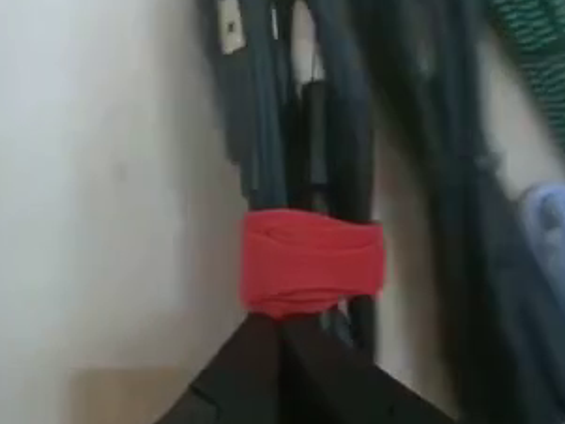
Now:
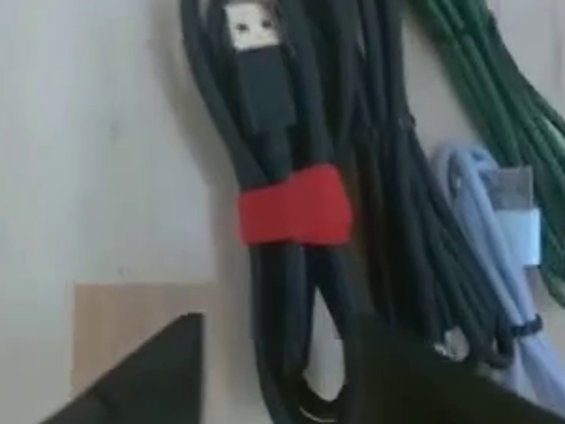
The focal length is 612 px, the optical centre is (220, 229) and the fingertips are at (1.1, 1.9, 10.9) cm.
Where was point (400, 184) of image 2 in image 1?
[482, 241]
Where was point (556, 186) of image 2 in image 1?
out of view
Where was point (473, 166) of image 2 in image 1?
out of view
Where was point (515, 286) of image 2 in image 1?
out of view
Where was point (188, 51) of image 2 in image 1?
[208, 64]
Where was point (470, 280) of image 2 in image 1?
out of view
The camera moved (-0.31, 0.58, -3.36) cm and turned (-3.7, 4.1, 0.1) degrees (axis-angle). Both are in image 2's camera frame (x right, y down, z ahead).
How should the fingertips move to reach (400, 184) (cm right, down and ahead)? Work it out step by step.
Match in image 1: (482, 241)
Lens distortion: small
With the camera's turn undone = (482, 241) rotated by (3.7, -4.1, -0.1) degrees = (432, 201)
Parallax in x = 432 − 400 = 32 px
Pixels from centre = 432 − 220 = 212 px
Depth = (focal length × move right − pixels from centre × move ahead) / parallax = (612 × (-0.31) − 212 × (-3.36)) / 32 = (-189.72 − (-712.32)) / 32 = 522.6 / 32 = 16.3 cm
Right of the camera = (x − centre x) × depth / focal length = (400 − 220) × 16.3 / 612 = 4.8 cm
Down from the camera = (y − centre y) × depth / focal length = (184 − 229) × 16.3 / 612 = -1.2 cm
From the fingertips = (right, down, depth) − fingertips = (4.8, -1.2, 16.3) − (1.1, 1.9, 10.9) = (3.7, -3.1, 5.4) cm
Between the fingers? no
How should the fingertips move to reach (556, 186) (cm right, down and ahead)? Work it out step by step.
Match in image 1: out of view, so can't triangulate
Depth ≈ 19.3 cm
Right of the camera = (x − centre x) × depth / focal length = (556 − 220) × 19.3 / 612 = 10.6 cm
Down from the camera = (y − centre y) × depth / focal length = (186 − 229) × 19.3 / 612 = -1.4 cm
From the fingertips = (right, down, depth) − fingertips = (10.6, -1.4, 19.3) − (1.1, 1.9, 10.9) = (9.5, -3.3, 8.4) cm
Between the fingers? no
